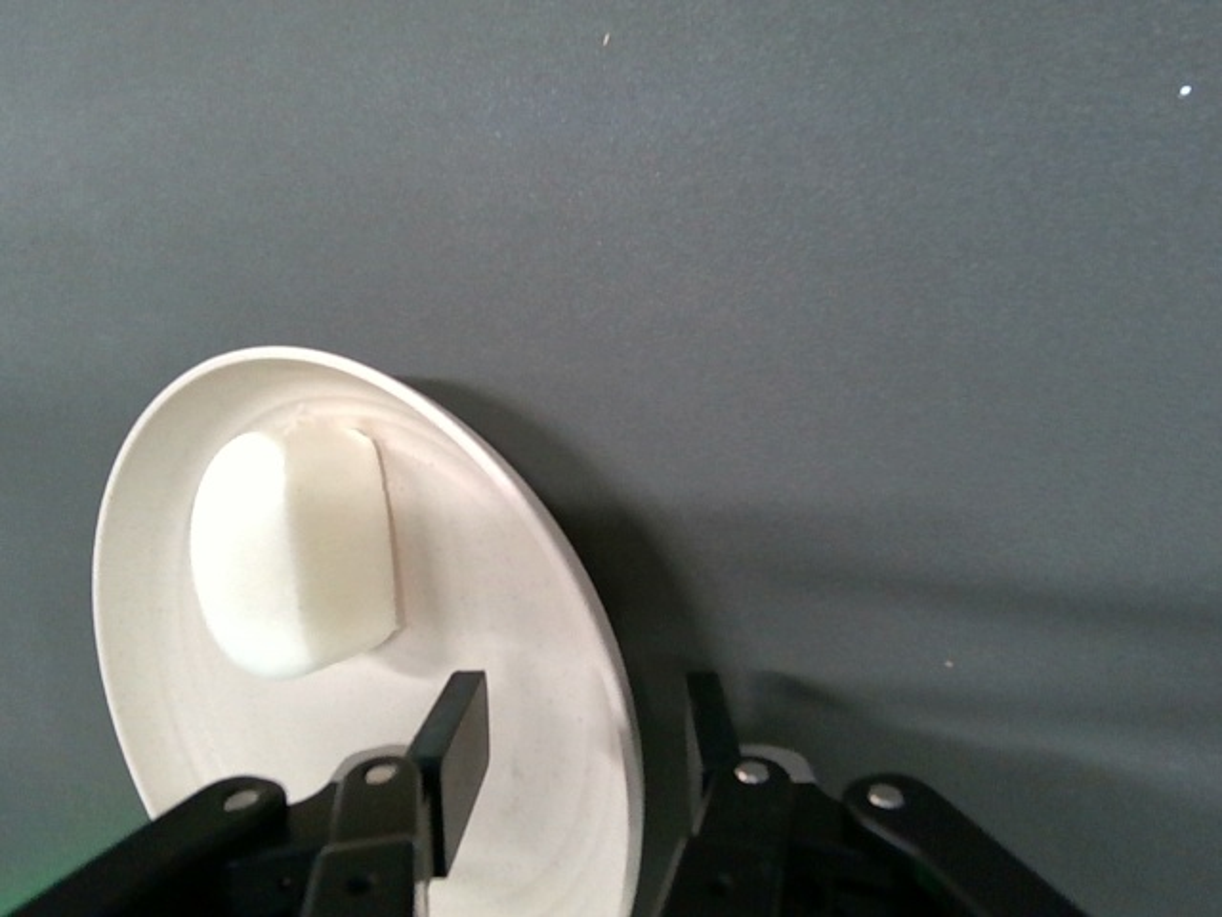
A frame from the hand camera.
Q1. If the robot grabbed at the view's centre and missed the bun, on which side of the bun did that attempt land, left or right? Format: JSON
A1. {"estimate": "right"}

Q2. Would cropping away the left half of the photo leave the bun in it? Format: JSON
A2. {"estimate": "no"}

